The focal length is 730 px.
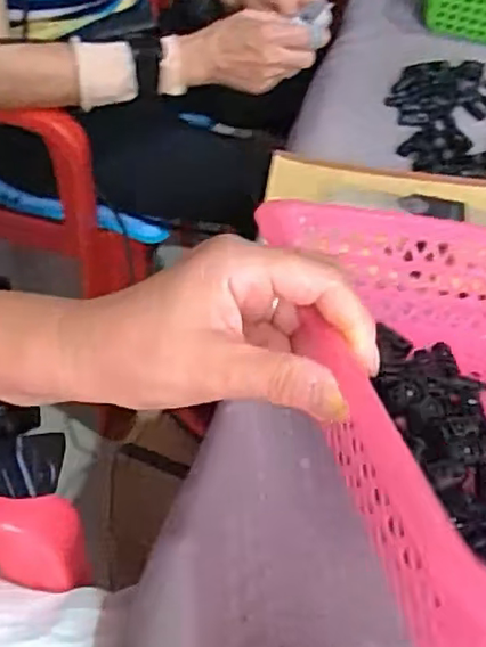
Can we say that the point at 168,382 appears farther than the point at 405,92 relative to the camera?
No

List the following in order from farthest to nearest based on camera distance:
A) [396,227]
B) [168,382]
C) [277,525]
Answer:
[396,227] > [277,525] > [168,382]

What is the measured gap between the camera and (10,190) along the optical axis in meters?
0.869

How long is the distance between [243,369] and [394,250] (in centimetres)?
21.8

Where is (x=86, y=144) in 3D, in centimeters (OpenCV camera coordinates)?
(-16.7, -19.2, 75.4)

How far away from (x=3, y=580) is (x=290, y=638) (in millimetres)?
205

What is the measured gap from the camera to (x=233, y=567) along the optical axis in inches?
14.74

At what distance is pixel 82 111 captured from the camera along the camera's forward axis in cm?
73.1

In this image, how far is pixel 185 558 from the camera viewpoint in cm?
37.6

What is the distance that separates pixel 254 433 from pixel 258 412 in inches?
0.51

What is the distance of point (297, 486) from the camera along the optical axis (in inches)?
16.40

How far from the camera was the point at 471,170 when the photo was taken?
66.6 cm

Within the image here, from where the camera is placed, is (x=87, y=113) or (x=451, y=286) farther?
(x=87, y=113)

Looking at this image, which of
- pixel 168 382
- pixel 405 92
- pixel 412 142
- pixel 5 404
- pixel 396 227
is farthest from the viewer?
pixel 405 92

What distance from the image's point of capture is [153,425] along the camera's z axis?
0.688 metres

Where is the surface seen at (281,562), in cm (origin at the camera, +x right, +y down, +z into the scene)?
(1.9, 12.0, 38.3)

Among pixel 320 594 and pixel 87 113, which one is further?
pixel 87 113

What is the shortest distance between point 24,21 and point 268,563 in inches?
24.64

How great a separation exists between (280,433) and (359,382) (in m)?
0.158

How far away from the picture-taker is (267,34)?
703 mm

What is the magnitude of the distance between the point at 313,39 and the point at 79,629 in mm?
573

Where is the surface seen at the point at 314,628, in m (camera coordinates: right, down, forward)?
(0.033, 0.144, 0.363)

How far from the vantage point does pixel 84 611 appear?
0.440 meters
